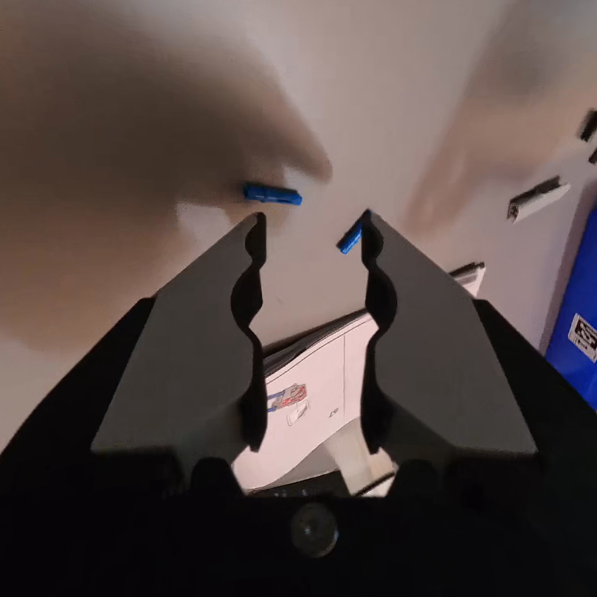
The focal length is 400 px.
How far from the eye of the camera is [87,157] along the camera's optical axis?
121 millimetres

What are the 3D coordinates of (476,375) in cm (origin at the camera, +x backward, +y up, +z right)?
(-7.5, -1.4, 3.4)

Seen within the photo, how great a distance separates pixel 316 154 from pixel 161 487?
0.124 m

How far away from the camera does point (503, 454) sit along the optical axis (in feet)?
0.210

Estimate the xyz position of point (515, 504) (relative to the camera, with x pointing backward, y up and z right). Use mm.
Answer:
(-58, -28, 31)

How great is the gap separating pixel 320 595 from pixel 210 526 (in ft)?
0.050

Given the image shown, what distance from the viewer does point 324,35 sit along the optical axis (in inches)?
4.75

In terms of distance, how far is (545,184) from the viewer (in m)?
0.222

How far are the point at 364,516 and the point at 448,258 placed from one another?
0.205 metres

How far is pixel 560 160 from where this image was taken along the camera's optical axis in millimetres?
213

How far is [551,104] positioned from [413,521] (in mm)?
210

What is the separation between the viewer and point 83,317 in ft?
0.531

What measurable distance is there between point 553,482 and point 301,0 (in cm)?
13.4

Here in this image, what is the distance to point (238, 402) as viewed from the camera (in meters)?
0.072

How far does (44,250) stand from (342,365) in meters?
0.175

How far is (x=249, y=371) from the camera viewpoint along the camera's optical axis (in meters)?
0.077

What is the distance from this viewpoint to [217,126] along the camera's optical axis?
12.9cm

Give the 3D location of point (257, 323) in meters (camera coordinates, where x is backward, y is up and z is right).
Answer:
(-0.206, -0.011, -0.020)
